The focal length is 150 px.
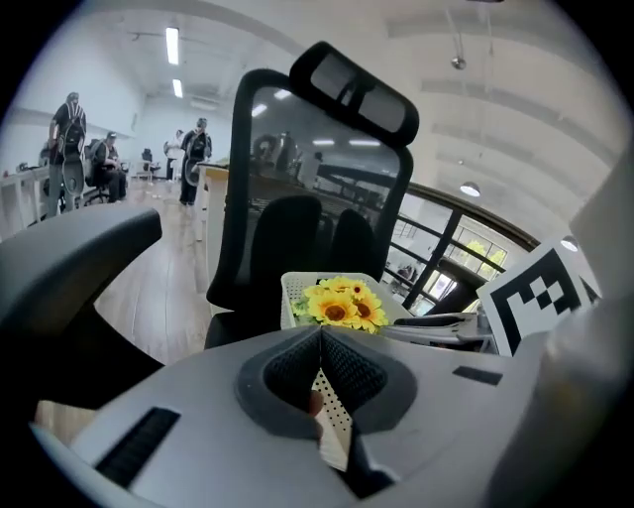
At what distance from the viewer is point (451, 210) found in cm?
67.8

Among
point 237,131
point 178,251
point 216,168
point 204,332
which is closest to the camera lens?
point 237,131

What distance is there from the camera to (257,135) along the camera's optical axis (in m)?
0.246

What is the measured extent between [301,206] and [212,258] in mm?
409

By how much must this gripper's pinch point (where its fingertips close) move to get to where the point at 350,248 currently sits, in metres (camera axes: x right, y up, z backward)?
(0.082, 0.062, -0.304)

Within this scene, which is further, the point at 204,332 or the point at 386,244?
the point at 204,332

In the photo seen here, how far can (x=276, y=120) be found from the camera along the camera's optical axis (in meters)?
0.253

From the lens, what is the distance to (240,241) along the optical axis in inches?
11.08

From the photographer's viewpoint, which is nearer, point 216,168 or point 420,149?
point 216,168

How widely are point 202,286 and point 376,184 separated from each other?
1243 mm

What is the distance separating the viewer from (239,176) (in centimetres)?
24.7

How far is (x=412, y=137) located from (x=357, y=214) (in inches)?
12.06

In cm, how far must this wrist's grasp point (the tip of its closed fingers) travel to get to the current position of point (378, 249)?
39.1

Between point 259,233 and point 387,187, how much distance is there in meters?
0.382

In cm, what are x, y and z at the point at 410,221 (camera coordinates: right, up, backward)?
(59.9, 19.3, -87.8)

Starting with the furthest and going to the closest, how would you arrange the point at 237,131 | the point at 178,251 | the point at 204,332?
the point at 178,251 > the point at 204,332 > the point at 237,131

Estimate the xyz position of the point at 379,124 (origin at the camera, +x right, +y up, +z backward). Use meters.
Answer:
(0.175, 0.357, -0.333)

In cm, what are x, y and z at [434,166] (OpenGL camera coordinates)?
(409.9, 300.5, -412.2)

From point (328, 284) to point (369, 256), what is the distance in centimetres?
21.2

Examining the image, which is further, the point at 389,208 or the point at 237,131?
the point at 389,208

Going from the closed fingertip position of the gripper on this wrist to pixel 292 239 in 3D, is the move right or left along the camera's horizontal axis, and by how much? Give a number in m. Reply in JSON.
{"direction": "left", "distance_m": 0.064}

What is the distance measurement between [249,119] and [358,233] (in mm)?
373

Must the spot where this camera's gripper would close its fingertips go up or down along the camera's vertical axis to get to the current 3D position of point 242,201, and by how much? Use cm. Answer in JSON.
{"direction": "up", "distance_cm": 14.7}

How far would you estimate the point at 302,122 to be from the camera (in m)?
0.276

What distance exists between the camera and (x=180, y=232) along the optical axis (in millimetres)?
1406

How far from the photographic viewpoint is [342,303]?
0.878ft

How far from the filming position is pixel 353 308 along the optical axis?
0.845 feet
